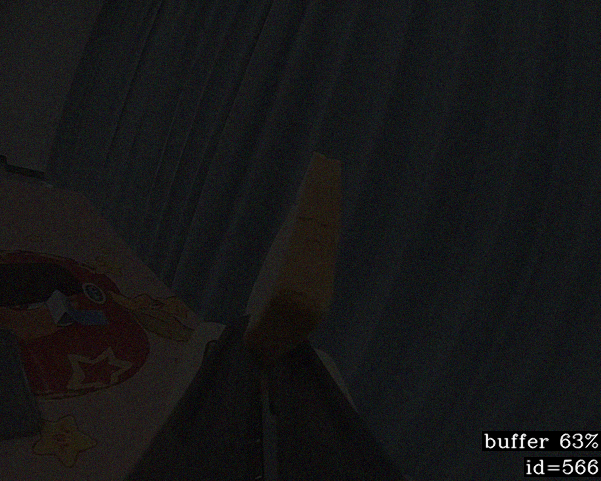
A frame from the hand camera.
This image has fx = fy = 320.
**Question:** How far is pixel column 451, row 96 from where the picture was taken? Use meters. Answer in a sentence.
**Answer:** Its depth is about 0.751 m.

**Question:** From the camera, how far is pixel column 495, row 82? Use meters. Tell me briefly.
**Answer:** Looks like 0.697 m.

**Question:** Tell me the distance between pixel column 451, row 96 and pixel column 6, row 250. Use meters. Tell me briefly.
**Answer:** approx 1.075 m

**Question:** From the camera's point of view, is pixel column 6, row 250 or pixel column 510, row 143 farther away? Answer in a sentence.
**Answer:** It's pixel column 510, row 143.

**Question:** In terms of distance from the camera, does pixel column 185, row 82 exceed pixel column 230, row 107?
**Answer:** yes

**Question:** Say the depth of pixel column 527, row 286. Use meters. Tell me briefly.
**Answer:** 0.697 m.

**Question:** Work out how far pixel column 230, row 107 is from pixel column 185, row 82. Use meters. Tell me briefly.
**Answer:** Roughly 0.477 m.

